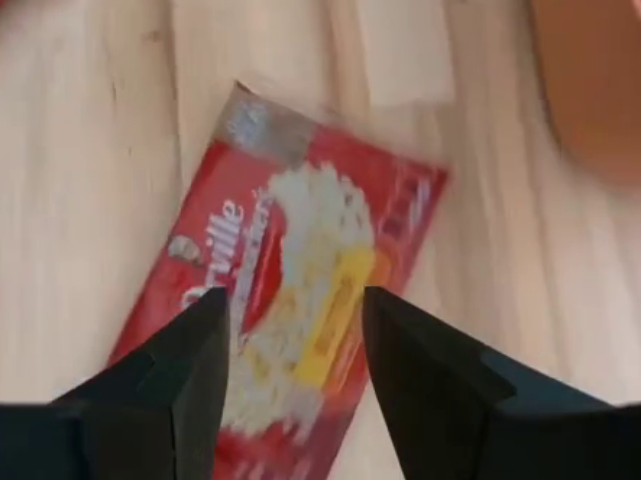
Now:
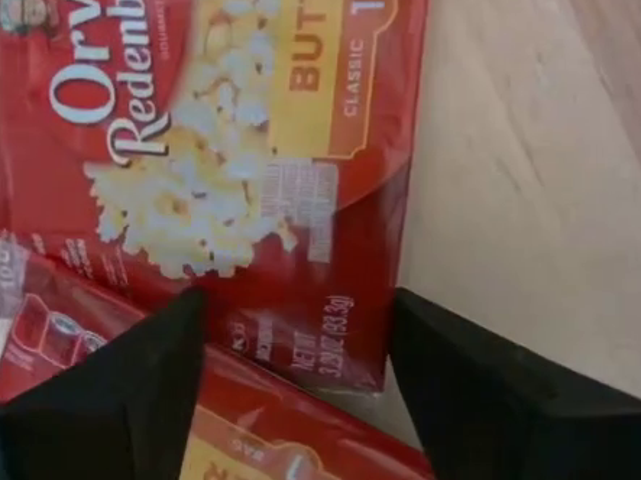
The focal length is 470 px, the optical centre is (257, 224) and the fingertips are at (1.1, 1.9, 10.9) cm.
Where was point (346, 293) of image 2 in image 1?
[308, 460]
